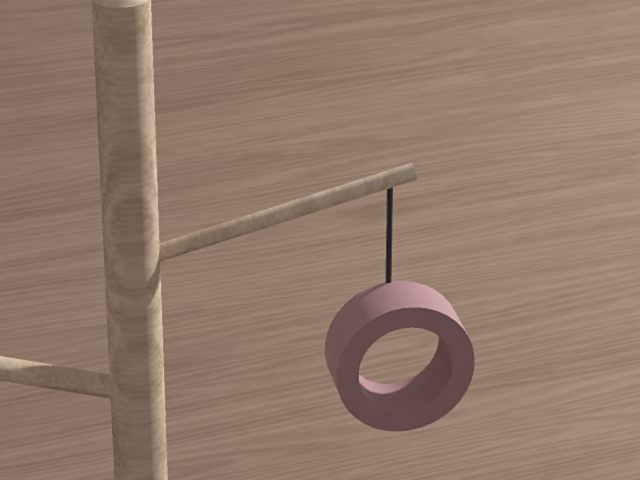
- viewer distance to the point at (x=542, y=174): 5 ft
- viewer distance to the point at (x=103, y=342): 4 ft
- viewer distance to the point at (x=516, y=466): 4 ft
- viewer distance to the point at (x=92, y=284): 4 ft
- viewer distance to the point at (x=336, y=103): 5 ft
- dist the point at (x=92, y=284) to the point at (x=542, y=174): 1 ft
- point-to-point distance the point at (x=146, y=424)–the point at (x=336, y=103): 3 ft
